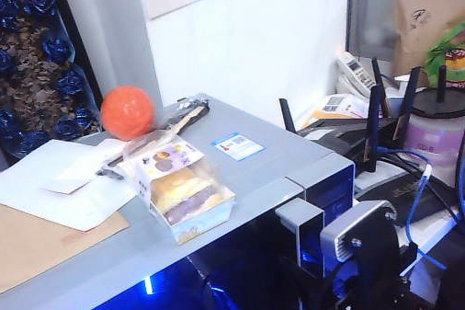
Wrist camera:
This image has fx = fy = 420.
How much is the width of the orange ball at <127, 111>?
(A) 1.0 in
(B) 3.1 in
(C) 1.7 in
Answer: B
